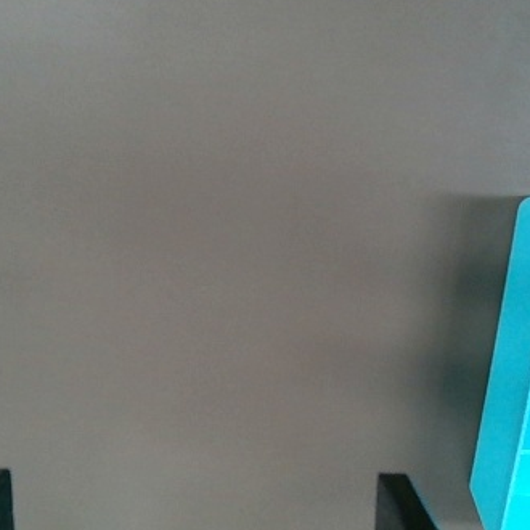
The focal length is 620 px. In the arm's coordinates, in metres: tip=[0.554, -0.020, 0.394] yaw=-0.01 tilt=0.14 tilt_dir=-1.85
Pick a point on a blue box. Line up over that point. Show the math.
Blue box: at (506, 405)
Going straight down, the gripper lands at: (241, 217)
Error right in the image: about 0.230 m
Error up in the image: about -0.156 m
Image right, in the arm's axes = (cos(yaw), sin(yaw)) = (cos(-0.01), sin(-0.01)) = (1.000, -0.010)
Image up, in the arm's axes = (-sin(yaw), cos(yaw)) = (0.010, 1.000)
Move = error right * image right + error up * image up = 0.230 * (1.000, -0.010) + (-0.156) * (0.010, 1.000) = (0.228, -0.158) m
Target = tip + move = (0.554, -0.020) + (0.228, -0.158) = (0.782, -0.178) m
Length of the move = sqrt(0.228^2 + (-0.158)^2) = 0.277 m
Already lined up (within 0.02 m)? 0.277 >= 0.02, so no
